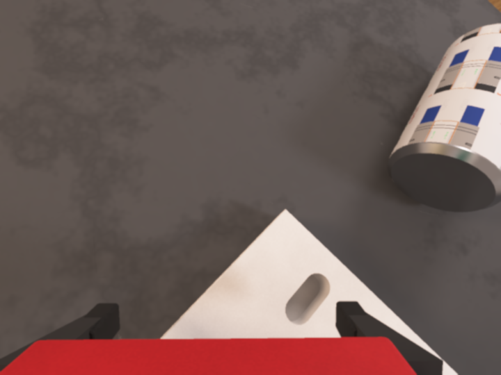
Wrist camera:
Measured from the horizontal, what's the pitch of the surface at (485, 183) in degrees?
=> 90°
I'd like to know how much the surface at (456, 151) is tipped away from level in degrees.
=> 49°
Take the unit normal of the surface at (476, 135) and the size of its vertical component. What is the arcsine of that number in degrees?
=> 76°
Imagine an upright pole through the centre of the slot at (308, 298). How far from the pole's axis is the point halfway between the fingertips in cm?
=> 4.7 cm
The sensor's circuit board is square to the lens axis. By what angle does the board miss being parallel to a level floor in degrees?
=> 19°
